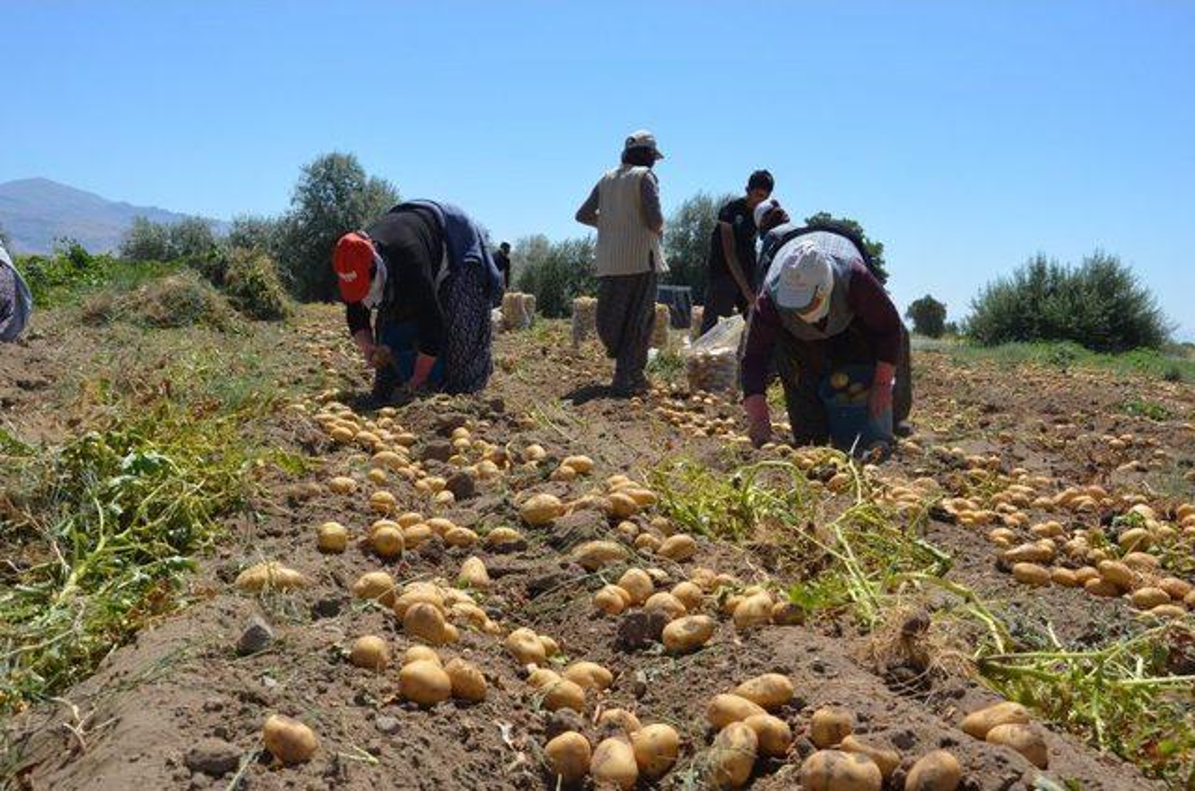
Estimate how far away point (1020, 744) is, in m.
1.985
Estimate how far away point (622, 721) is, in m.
2.314
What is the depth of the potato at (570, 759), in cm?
215.2
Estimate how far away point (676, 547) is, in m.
3.238
